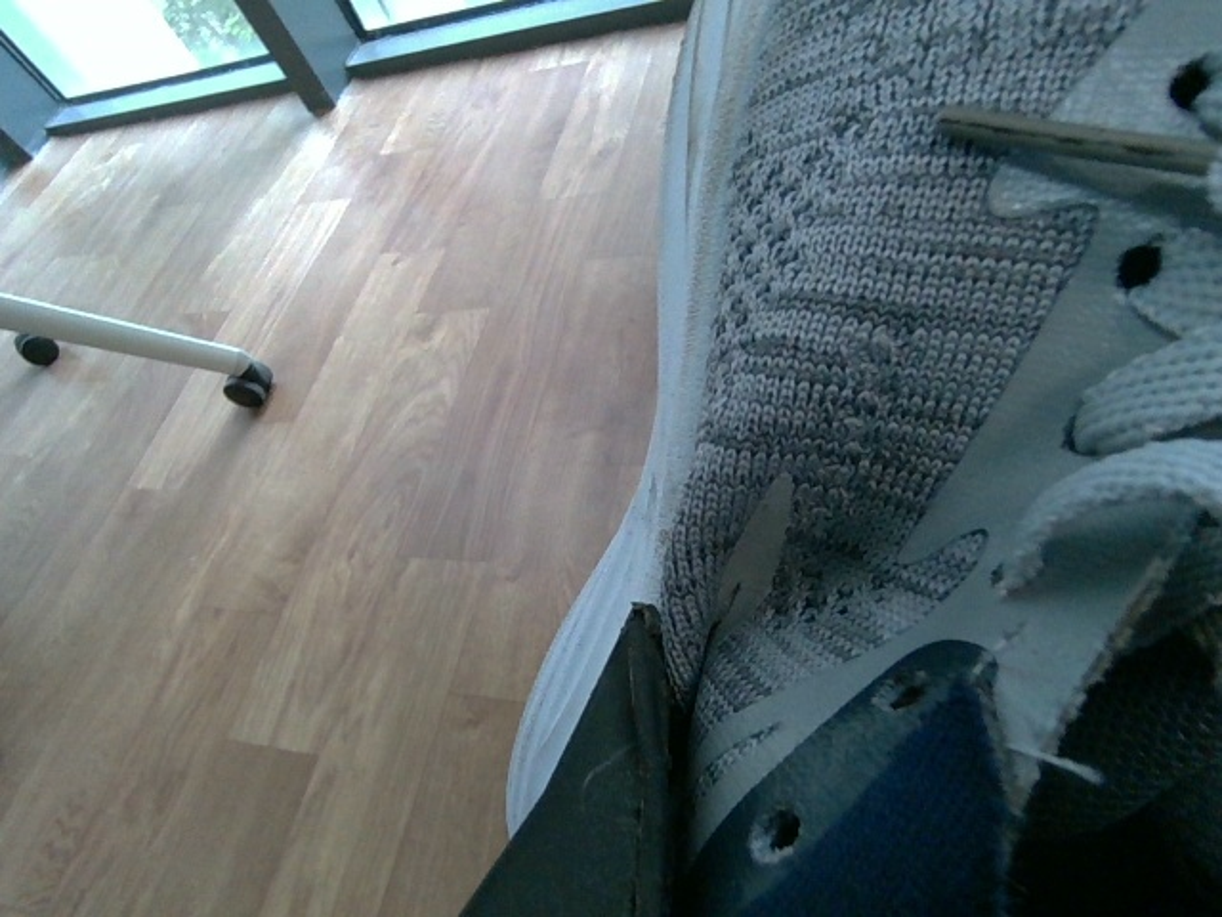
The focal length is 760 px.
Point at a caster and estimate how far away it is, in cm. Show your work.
Pixel: (249, 390)
Edge pixels: (239, 405), (260, 363)
Size in pixels = sqrt((260 - 239)**2 + (405 - 363)**2) = 47 px
Physical size ~ 6.2 cm
Distance from the camera = focal length * physical size / size in pixels = 760 * 6.2 / 47 = 100.3 cm
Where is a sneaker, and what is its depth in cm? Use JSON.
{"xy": [923, 545], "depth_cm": 7.8}
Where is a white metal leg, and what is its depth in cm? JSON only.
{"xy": [214, 362], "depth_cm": 93.7}
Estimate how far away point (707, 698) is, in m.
0.084
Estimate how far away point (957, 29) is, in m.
0.077
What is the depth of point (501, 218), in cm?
101.1
